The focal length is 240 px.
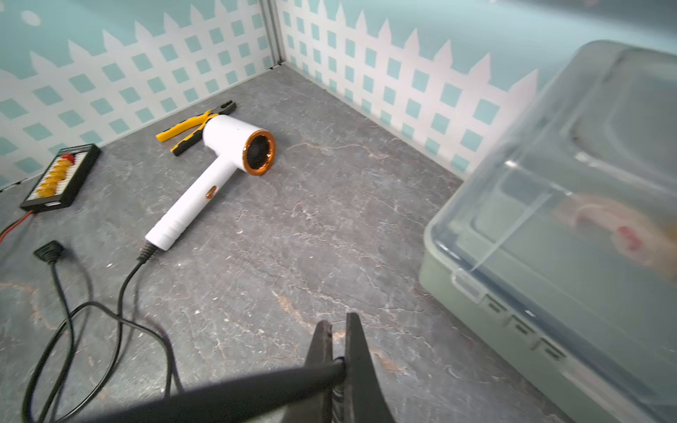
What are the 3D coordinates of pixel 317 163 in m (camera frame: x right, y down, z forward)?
(-0.029, -0.072, 0.441)

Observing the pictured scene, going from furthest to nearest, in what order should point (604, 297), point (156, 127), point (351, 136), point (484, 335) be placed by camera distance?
point (156, 127), point (351, 136), point (484, 335), point (604, 297)

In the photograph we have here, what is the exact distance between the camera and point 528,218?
149mm

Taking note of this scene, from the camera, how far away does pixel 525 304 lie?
17.8 cm

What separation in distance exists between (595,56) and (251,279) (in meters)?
0.406

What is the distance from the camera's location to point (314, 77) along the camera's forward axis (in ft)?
2.137

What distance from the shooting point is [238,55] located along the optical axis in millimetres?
657

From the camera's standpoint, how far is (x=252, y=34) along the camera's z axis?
648 mm

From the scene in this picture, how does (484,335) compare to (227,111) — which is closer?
(484,335)

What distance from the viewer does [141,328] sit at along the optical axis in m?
0.282

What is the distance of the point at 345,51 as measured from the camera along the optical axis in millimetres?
515

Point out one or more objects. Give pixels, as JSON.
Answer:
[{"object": "lidded plastic box", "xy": [513, 340]}]

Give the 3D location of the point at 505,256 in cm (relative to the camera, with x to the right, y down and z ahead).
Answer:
(12.6, 3.5, 17.3)

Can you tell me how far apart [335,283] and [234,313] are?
0.133 meters

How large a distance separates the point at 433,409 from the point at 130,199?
1.739ft

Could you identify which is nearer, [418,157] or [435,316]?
[435,316]

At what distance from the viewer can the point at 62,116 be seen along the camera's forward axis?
1.639 feet

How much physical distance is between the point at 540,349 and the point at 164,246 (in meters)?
0.430
